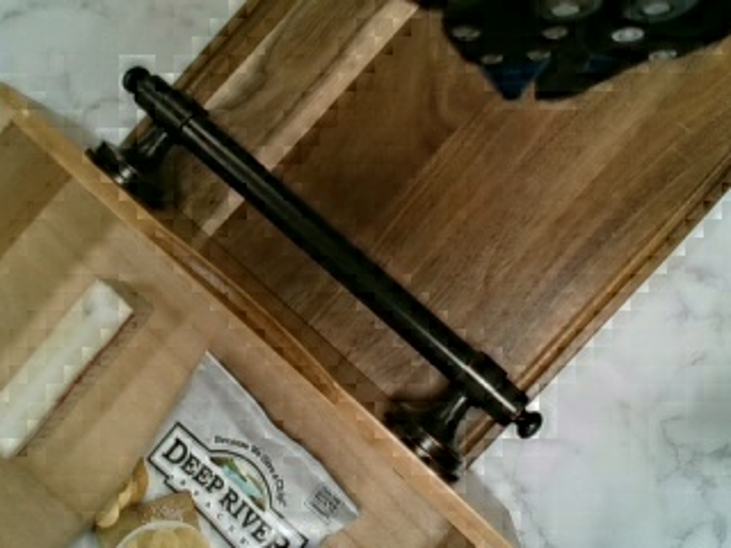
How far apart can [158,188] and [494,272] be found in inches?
8.02

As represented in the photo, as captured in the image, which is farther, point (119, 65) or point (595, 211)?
point (119, 65)

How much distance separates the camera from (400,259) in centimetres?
44.5

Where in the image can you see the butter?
(53, 366)

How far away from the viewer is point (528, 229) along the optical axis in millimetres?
433

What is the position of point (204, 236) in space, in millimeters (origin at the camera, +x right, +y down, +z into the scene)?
(-105, -25, 464)

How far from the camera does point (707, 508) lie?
16.78 inches

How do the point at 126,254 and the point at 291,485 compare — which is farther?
the point at 126,254

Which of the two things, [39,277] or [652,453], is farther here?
[39,277]

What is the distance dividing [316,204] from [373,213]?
0.038m

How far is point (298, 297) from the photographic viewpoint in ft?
1.490

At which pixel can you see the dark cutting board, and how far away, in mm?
(540, 215), 433 mm

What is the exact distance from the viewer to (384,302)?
378mm

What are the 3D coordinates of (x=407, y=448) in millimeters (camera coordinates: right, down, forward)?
(21, 86, 348)

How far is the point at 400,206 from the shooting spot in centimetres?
44.7

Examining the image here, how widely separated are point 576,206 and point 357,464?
0.682 ft

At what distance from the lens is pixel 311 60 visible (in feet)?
1.519

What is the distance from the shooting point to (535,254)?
0.432 m

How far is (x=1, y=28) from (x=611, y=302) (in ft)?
1.519
